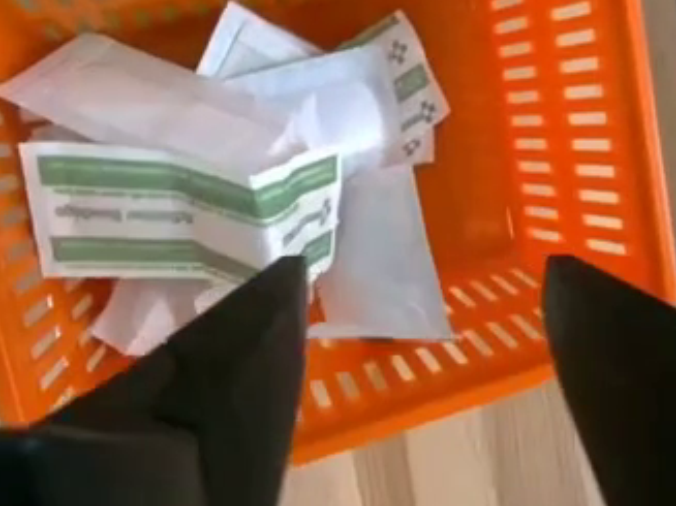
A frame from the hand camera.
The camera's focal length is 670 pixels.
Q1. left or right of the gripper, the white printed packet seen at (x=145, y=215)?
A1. left

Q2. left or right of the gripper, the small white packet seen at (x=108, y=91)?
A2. left

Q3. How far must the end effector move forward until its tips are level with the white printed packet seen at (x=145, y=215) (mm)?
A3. 46 mm

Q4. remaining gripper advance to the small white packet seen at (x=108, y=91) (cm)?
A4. 5.2 cm

